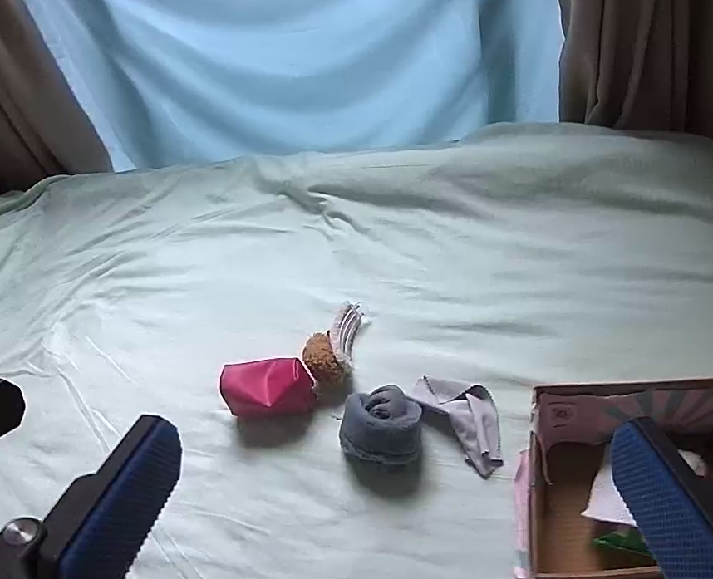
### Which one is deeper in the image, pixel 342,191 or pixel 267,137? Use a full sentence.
Of pixel 267,137 and pixel 342,191, the more remote from the camera is pixel 267,137.

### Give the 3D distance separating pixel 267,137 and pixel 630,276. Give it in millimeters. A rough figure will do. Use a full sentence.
distance from pixel 267,137 to pixel 630,276 is roughly 906 millimeters

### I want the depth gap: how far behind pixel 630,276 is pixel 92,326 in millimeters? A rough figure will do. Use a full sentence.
How much farther pixel 92,326 is than pixel 630,276 from the camera: 163 millimeters.

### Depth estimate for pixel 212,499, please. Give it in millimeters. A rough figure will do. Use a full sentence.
Pixel 212,499 sits 518 millimeters from the camera.

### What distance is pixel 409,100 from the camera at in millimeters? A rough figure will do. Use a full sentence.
Pixel 409,100 is at a depth of 1064 millimeters.

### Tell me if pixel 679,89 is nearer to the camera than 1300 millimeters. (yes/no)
yes

